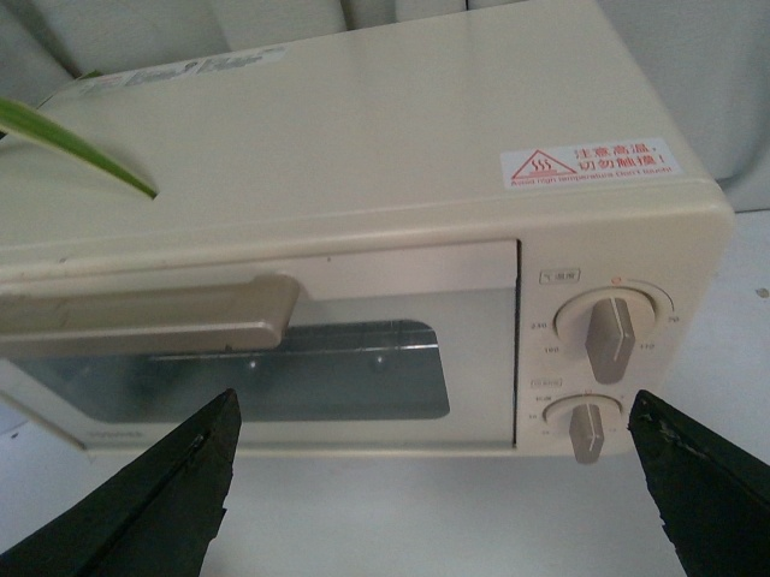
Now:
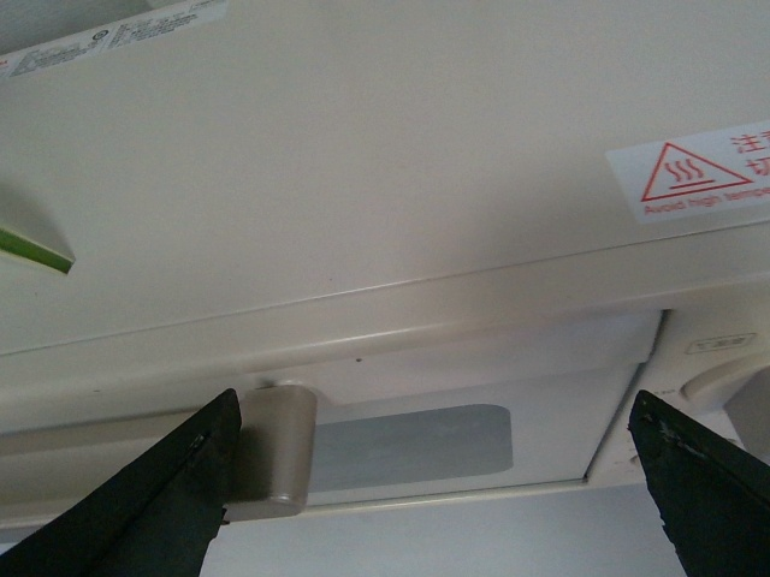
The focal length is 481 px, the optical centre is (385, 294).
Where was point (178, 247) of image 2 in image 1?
[227, 188]
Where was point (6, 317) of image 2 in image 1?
[111, 221]
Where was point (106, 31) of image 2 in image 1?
[195, 63]
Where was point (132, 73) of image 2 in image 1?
[211, 90]
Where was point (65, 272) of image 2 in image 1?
[152, 198]
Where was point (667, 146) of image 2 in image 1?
[537, 151]
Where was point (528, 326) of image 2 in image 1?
[430, 241]
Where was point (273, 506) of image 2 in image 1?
[261, 334]
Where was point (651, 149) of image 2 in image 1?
[527, 153]
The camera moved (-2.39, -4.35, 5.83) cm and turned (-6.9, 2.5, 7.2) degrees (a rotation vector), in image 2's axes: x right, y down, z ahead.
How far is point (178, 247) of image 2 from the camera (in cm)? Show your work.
Match in image 1: (227, 188)
Lens distortion: small
Without the rotation = (227, 188) rotated by (6.9, -2.5, -7.2) degrees = (181, 147)
Parallax in y = 147 − 247 = -100 px
Pixels from centre = 147 − 294 = -147 px
Depth = (focal length × move down − pixels from centre × move ahead) ÷ parallax = (481 × (-4.35) − (-147) × 5.83) ÷ (-100) = (-2092.35 − (-857.01)) ÷ (-100) = -1235.34 ÷ (-100) = 12.4 cm
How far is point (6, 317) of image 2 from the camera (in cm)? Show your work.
Match in image 1: (111, 221)
Lens distortion: small
Without the rotation = (111, 221) rotated by (6.9, -2.5, -7.2) degrees = (65, 196)
Parallax in y = 196 − 317 = -121 px
Pixels from centre = 196 − 294 = -98 px
Depth = (focal length × move down − pixels from centre × move ahead) ÷ parallax = (481 × (-4.35) − (-98) × 5.83) ÷ (-121) = (-2092.35 − (-571.34)) ÷ (-121) = -1521.01 ÷ (-121) = 12.6 cm
